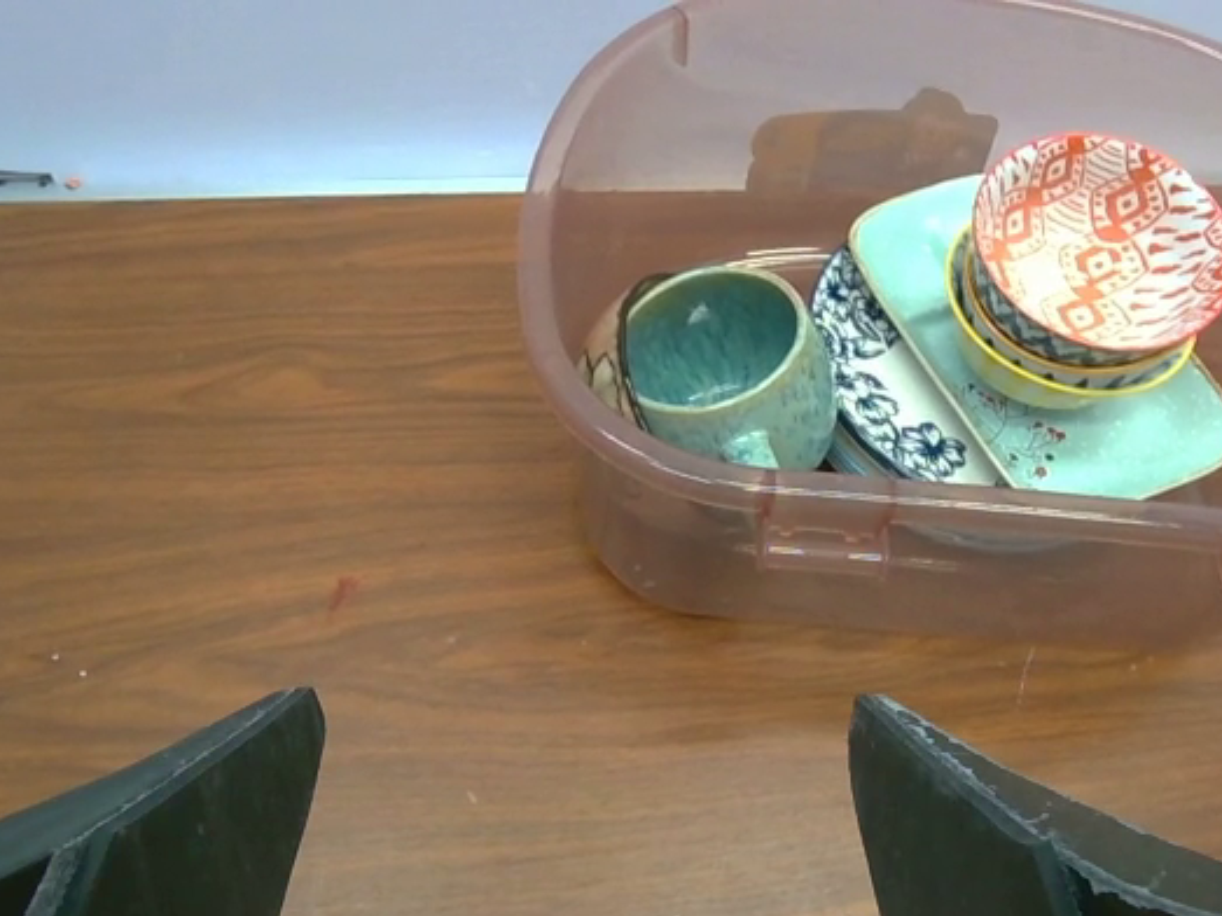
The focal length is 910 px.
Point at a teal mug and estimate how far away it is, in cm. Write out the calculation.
Position in the image: (723, 356)
Edge pixels: (625, 368), (830, 368)
Span in the image = 830 − 625 = 205 px
Real span ≈ 9.2 cm
Distance from the camera = focal length × real span ÷ span in the image = 910 × 9.2 ÷ 205 = 40.8 cm
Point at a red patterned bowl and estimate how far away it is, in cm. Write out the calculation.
Position in the image: (1101, 239)
Edge pixels: (1015, 152), (1195, 332)
Span in the image = √((1195 − 1015)² + (332 − 152)²) = 255 px
Real span ≈ 11.6 cm
Distance from the camera = focal length × real span ÷ span in the image = 910 × 11.6 ÷ 255 = 41.4 cm
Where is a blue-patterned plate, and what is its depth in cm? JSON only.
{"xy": [900, 414], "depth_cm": 48.2}
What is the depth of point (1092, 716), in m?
0.452
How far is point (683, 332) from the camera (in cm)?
44.0
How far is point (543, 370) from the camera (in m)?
0.332
